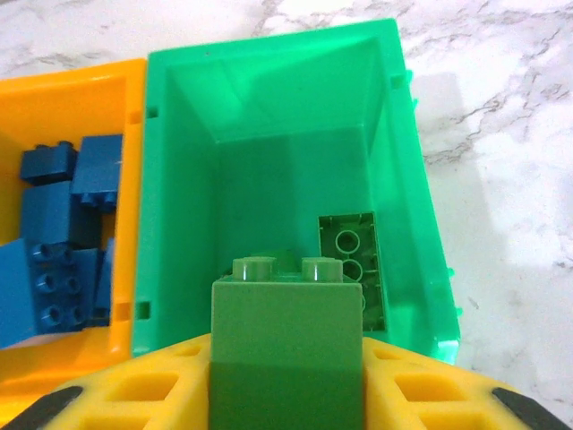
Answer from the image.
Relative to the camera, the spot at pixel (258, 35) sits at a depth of 27 cm.
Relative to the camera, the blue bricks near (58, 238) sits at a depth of 20 cm.
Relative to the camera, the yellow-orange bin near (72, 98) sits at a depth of 19 cm.
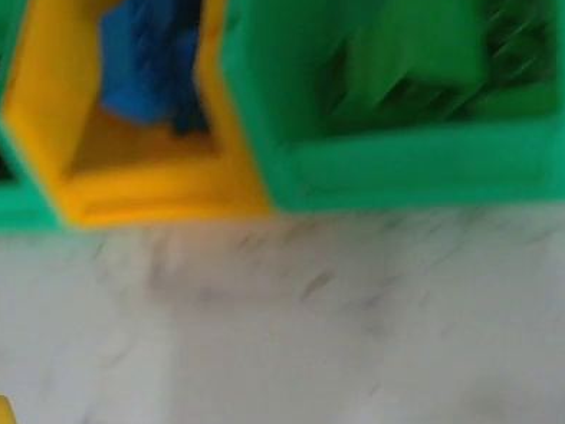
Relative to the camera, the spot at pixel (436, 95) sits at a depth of 21 cm.
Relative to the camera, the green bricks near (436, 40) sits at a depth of 20 cm.
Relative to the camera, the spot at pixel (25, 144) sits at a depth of 26 cm.
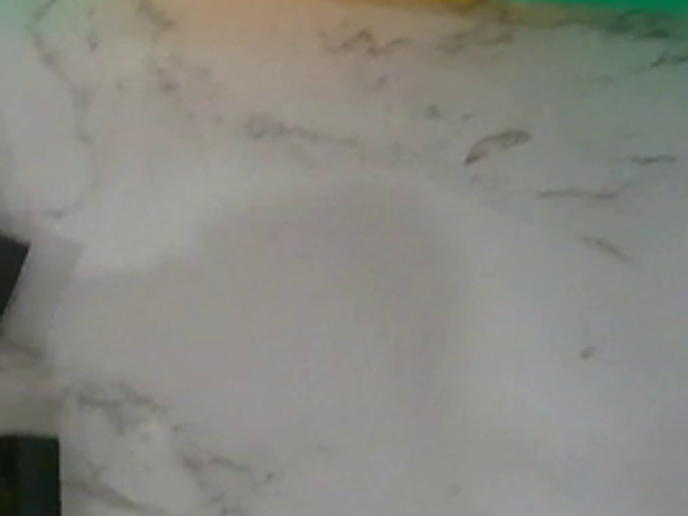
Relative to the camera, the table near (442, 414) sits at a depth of 23 cm.
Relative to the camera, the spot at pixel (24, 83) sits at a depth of 28 cm.
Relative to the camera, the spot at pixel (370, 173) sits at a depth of 24 cm.
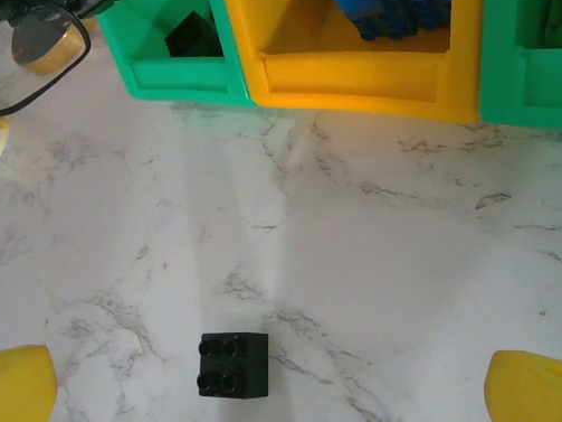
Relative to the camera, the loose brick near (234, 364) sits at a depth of 22 cm.
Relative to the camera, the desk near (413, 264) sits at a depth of 21 cm.
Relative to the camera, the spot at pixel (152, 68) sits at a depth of 29 cm.
